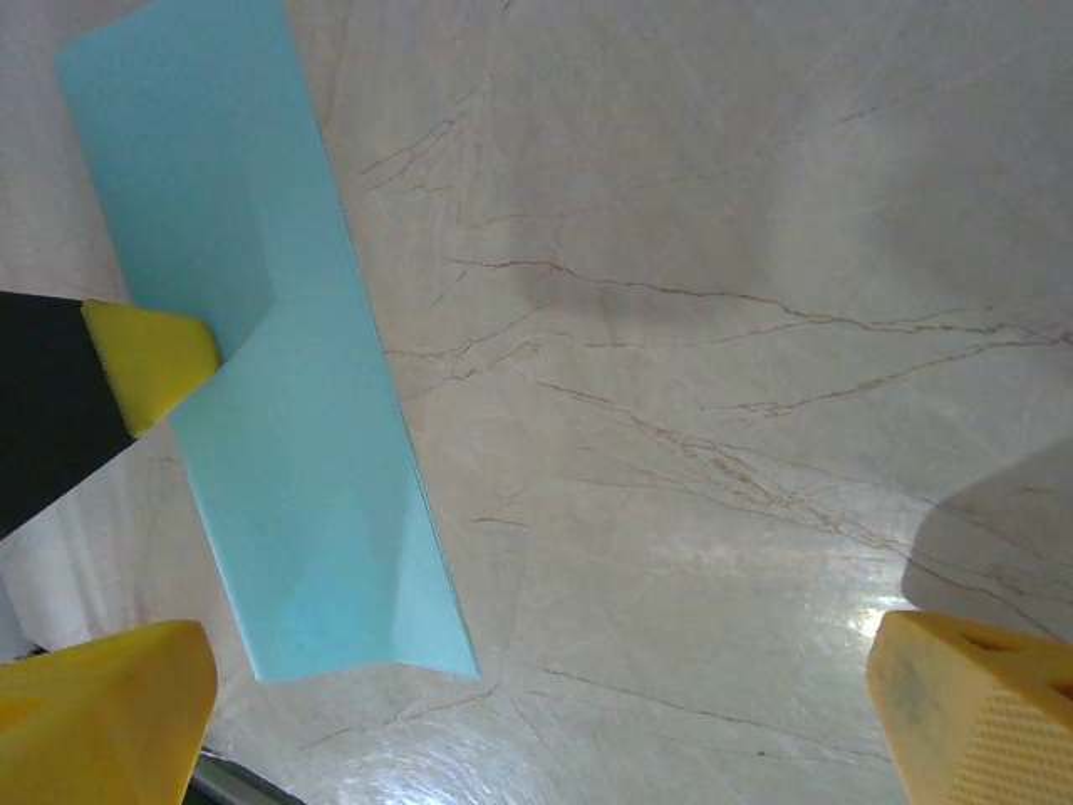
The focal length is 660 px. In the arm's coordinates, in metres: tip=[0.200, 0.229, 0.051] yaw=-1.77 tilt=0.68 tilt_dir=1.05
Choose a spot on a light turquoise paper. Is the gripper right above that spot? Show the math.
Light turquoise paper: at (188, 99)
Going straight down, the gripper lands at: (673, 544)
Gap right in the picture ≈ -0.152 m
Gap up in the picture ≈ 0.096 m
Picture right, in the arm's axes = (cos(yaw), sin(yaw)) = (cos(-1.77), sin(-1.77)) = (-0.198, -0.980)
Picture up, in the arm's axes = (-sin(yaw), cos(yaw)) = (0.980, -0.198)
Move = gap right * picture right + gap up * picture up = -0.152 * (-0.198, -0.980) + 0.096 * (0.980, -0.198) = (0.124, 0.130) m
Goal = tip + move = (0.200, 0.229) + (0.124, 0.130) = (0.324, 0.359) m
Distance to move = sqrt(0.124^2 + 0.130^2) = 0.180 m
Lined up (within 0.02 m)? 0.180 >= 0.02, so no
